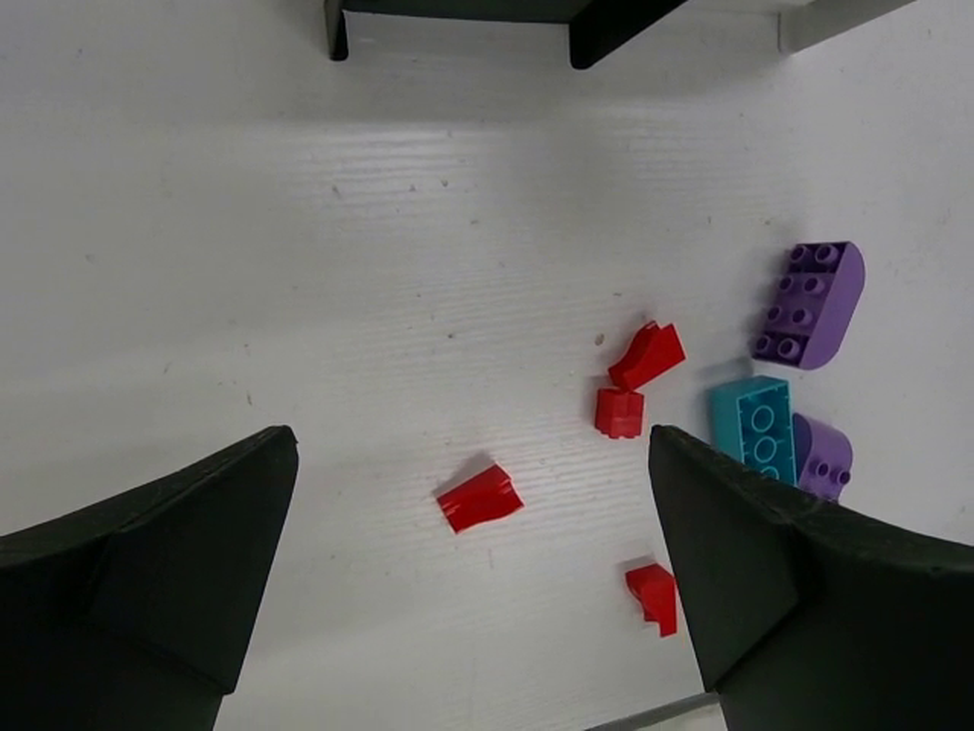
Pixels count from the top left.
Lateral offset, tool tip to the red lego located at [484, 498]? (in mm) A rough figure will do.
3 mm right

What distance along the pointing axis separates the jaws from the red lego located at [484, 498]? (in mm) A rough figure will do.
roughly 41 mm

